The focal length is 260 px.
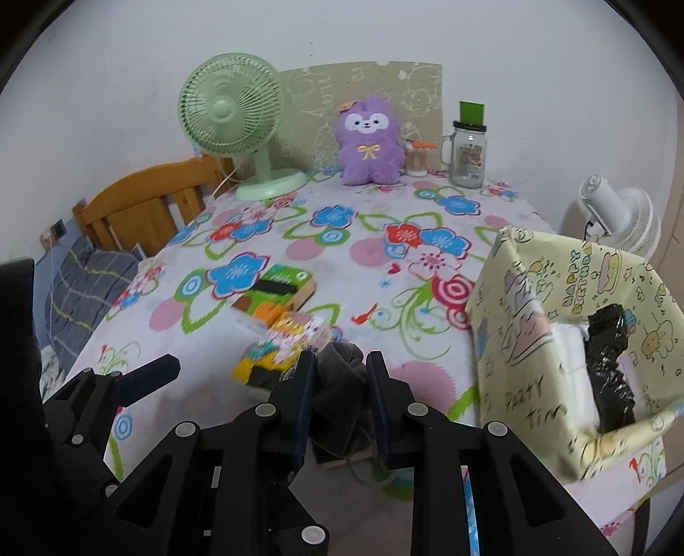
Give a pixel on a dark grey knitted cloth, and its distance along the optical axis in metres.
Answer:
(342, 380), 0.116 metres

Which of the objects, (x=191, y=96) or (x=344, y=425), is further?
(x=191, y=96)

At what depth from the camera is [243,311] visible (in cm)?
23.1

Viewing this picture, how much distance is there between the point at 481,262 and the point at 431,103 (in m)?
0.46

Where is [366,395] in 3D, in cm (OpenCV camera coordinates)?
(1.2, 4.6, 11.3)

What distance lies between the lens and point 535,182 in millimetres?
542

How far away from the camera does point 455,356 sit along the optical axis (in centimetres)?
19.9

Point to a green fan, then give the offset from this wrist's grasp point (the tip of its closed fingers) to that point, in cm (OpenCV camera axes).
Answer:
(233,124), offset (-19.2, -33.8, 24.3)

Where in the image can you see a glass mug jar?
(468, 158)

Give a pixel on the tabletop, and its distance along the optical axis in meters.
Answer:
[205, 342], 0.238 meters

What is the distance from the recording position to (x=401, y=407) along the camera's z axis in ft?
0.27

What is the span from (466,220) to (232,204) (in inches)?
18.38

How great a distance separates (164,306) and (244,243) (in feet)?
0.50

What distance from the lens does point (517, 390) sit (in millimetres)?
102

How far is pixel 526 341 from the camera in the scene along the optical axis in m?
0.10

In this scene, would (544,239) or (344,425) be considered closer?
(344,425)

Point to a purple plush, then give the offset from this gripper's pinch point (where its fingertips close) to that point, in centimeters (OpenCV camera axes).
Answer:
[369,141], offset (5.9, -34.1, 33.7)

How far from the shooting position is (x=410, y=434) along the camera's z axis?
71 millimetres

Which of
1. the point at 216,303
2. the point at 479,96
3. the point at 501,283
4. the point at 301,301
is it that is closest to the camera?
the point at 501,283

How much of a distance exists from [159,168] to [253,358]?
78.7 cm

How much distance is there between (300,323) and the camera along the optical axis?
0.668 feet

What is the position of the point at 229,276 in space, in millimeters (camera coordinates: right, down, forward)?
(-139, -21, 313)
